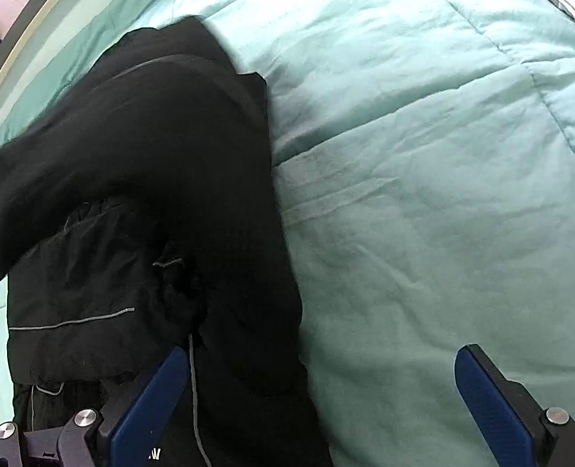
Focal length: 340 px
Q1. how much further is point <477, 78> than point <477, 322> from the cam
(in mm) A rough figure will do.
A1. approximately 43 millimeters

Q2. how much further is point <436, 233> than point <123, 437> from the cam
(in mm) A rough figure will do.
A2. approximately 102 millimeters

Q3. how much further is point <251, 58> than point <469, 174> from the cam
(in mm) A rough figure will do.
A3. approximately 151 millimeters

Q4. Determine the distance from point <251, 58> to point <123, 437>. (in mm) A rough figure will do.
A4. approximately 343 millimeters

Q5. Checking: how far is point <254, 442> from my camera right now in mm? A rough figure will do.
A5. approximately 162 millimeters

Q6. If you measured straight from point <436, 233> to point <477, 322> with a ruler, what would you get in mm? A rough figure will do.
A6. approximately 52 millimeters

